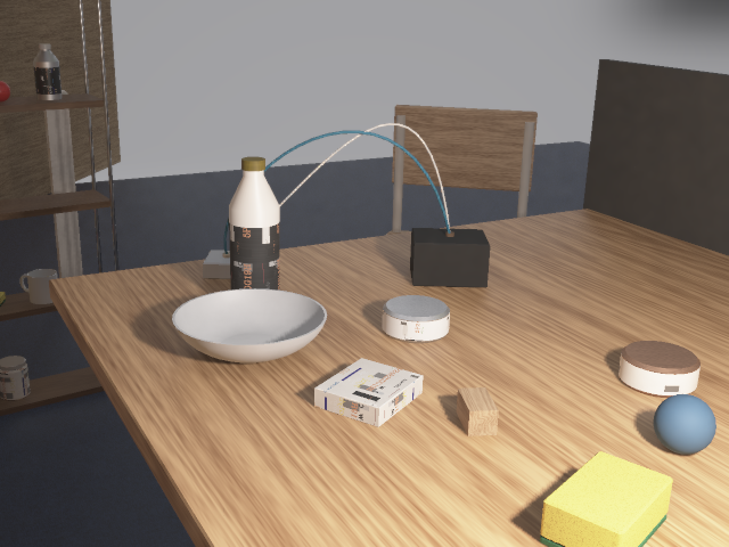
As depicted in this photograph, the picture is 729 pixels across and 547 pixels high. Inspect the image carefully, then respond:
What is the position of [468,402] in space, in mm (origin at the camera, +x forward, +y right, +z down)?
(862, 104, 129)

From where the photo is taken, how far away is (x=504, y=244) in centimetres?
148.1

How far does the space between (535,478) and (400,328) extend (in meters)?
0.322

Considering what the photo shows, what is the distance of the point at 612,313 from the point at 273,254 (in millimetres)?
466

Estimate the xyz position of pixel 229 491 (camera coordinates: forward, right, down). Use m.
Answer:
(0.752, -0.117, 0.189)

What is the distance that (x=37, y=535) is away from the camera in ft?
6.413

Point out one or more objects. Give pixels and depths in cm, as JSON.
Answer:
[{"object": "bottle", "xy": [254, 230], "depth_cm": 109.9}, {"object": "sponge", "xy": [606, 505], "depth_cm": 67.6}, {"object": "bowl", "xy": [250, 324], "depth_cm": 109.2}, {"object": "block", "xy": [477, 411], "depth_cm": 84.7}]

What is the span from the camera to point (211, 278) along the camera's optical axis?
4.179ft

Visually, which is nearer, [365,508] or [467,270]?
[365,508]

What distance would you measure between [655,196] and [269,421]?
981 millimetres

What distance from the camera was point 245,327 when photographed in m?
1.088

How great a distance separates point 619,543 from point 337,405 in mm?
330

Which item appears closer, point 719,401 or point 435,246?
point 719,401

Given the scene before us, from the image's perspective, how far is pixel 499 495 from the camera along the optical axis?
2.486 ft

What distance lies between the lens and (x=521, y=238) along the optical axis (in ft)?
4.977

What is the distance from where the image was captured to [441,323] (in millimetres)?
1068

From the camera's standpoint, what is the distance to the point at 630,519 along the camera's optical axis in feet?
2.165
